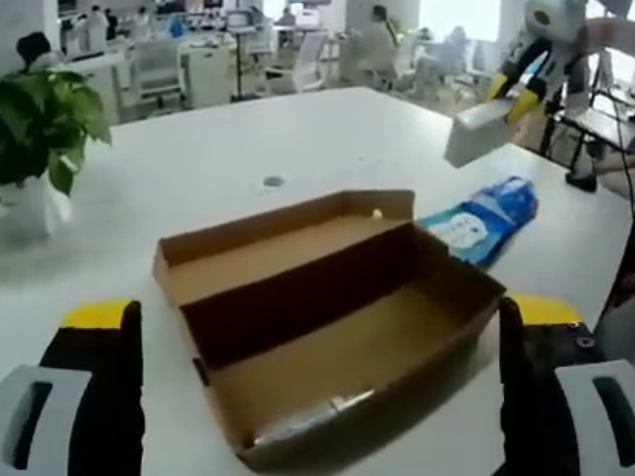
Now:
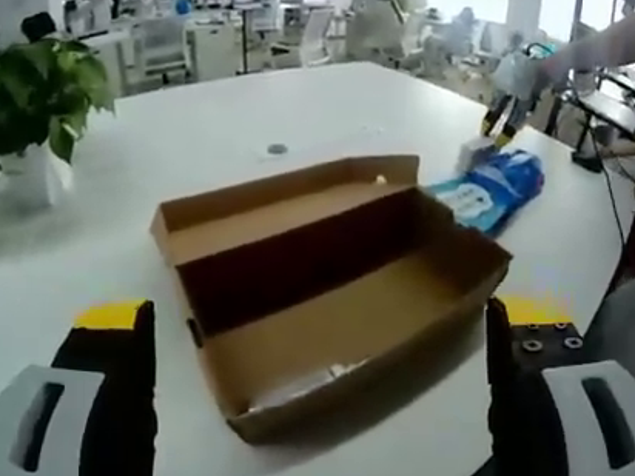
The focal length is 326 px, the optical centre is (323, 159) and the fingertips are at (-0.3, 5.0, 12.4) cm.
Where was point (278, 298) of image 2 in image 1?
[279, 333]
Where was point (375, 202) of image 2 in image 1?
[372, 239]
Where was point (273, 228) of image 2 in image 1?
[274, 267]
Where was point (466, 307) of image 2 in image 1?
[461, 339]
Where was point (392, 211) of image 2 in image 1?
[388, 247]
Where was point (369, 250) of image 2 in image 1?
[366, 283]
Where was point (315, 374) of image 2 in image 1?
[318, 407]
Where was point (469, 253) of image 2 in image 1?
[464, 286]
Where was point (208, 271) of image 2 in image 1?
[211, 310]
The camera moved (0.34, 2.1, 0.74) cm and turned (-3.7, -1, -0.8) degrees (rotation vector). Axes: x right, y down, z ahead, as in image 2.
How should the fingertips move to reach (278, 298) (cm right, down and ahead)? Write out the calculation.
Match in image 1: (279, 333)
Lens distortion: too large to triangulate
Depth: about 33.0 cm
Right of the camera: about -4.9 cm
Down from the camera: about 15.1 cm
Offset = (right, down, depth) - fingertips = (-4.9, 15.1, 33.0) - (-0.3, 5.0, 12.4) = (-4.6, 10.1, 20.6) cm
Between the fingers? no
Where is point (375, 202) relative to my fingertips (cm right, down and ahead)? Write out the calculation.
Match in image 1: (372, 239)
Lens distortion: too large to triangulate
Depth: about 35.9 cm
Right of the camera = (x - centre x) * depth / focal length = (375 - 323) * 35.9 / 326 = 5.7 cm
Down from the camera = (y - centre y) * depth / focal length = (202 - 159) * 35.9 / 326 = 4.7 cm
Offset = (right, down, depth) - fingertips = (5.7, 4.7, 35.9) - (-0.3, 5.0, 12.4) = (6.0, -0.3, 23.5) cm
Between the fingers? no
